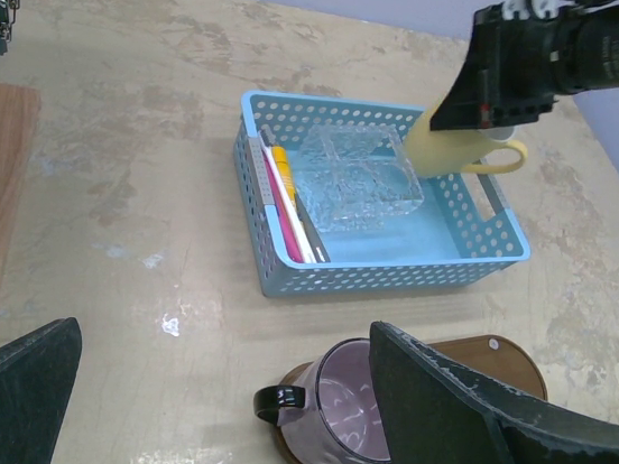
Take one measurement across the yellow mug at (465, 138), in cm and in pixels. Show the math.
Actual span ≈ 11.1 cm
Edges: (403, 142), (513, 135)
Span in the image = √((513 − 403)² + (142 − 135)²) = 110 px
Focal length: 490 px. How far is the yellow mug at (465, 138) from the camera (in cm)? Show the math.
Distance from the camera = focal length × actual span ÷ span in the image = 490 × 11.1 ÷ 110 = 49.4 cm
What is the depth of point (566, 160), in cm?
77.2
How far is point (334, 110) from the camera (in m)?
0.551
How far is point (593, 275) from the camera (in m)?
0.655
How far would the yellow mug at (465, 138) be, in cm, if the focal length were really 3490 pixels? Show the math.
Distance from the camera = focal length × actual span ÷ span in the image = 3490 × 11.1 ÷ 110 = 352.2 cm
